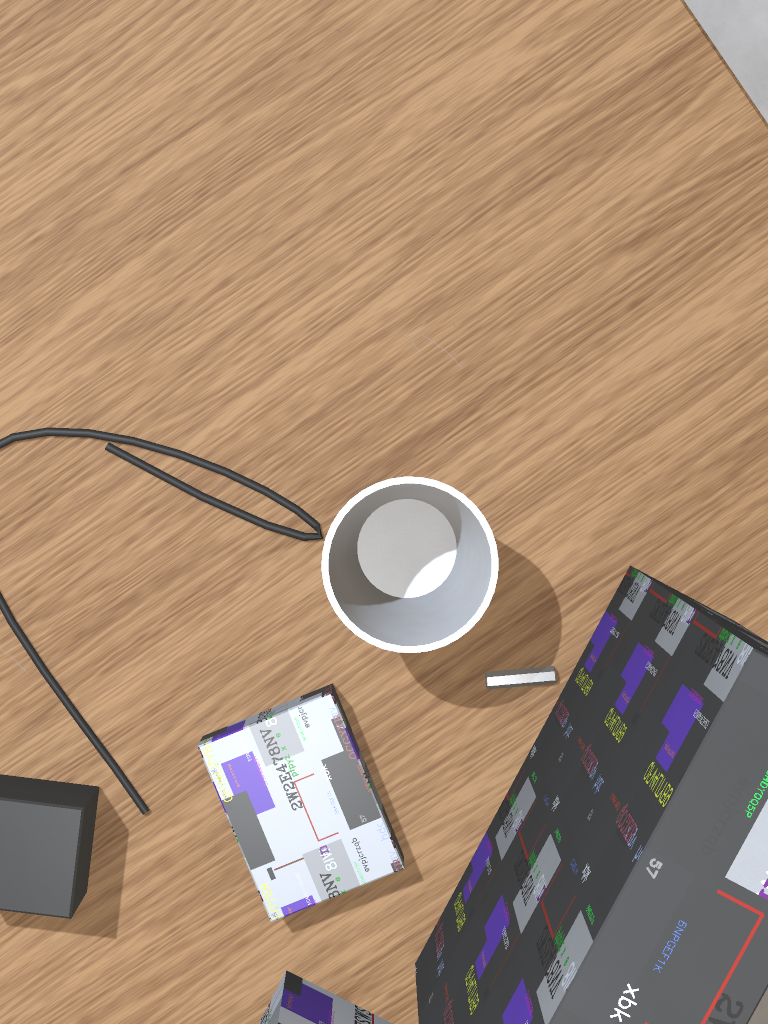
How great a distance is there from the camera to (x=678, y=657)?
2.447 feet

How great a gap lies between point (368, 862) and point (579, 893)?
24.8 centimetres

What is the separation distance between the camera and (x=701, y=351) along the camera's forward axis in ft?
3.13

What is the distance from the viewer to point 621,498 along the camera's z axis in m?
0.96

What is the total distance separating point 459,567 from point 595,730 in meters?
0.14

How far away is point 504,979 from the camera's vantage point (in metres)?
0.75

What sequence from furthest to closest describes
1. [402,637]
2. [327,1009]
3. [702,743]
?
[327,1009] → [402,637] → [702,743]

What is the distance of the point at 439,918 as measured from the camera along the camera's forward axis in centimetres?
96.8

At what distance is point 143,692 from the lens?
96.2 centimetres

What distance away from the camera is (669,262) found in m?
0.95

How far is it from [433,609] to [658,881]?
291 millimetres

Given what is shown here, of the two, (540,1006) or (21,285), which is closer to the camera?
(540,1006)

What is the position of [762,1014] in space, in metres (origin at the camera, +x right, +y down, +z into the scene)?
(0.320, 0.424, 1.686)

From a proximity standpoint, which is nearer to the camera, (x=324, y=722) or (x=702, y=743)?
(x=702, y=743)

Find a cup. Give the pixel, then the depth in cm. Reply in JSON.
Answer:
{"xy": [410, 564], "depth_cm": 95.5}

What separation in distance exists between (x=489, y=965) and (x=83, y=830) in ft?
0.74

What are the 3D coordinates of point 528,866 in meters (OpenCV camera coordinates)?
(0.059, 0.145, 0.819)

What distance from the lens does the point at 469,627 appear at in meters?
0.86
